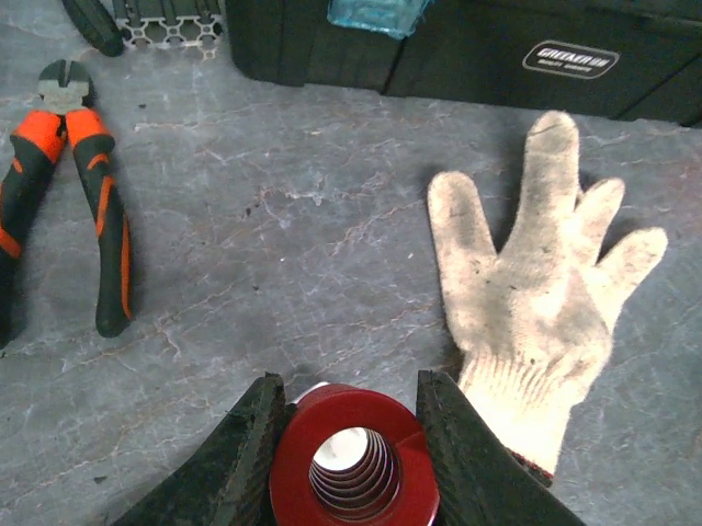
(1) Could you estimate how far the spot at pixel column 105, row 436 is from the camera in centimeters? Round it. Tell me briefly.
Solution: 19 cm from the camera.
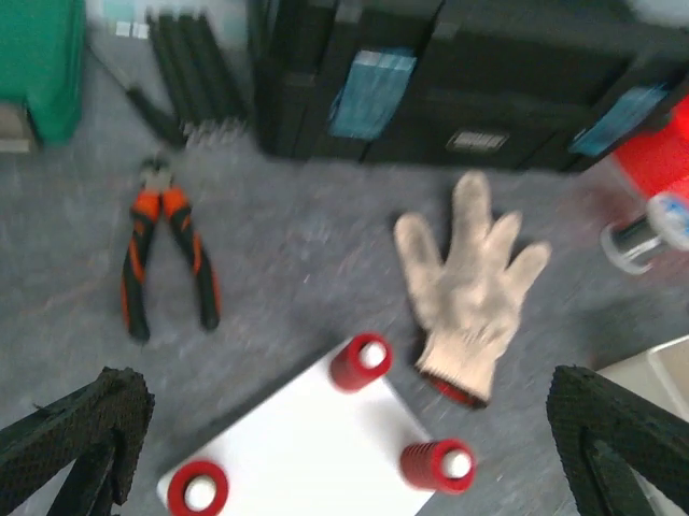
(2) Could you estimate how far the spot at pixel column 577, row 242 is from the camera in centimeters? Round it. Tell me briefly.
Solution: 48 cm from the camera.
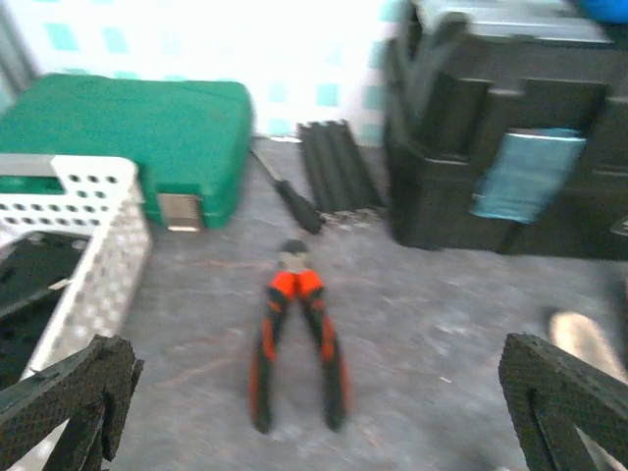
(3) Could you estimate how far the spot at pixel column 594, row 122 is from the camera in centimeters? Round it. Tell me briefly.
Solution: 24 cm from the camera.
